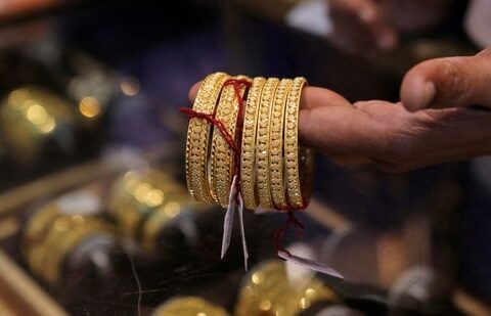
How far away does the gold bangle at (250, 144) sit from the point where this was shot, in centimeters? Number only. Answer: 55.8
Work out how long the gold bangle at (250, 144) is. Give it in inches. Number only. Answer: 2.4
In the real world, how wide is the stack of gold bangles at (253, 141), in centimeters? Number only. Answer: 5.6
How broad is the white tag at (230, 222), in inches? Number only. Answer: 0.4
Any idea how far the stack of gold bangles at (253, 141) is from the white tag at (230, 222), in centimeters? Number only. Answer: 5.2
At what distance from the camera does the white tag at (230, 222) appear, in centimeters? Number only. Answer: 59.0
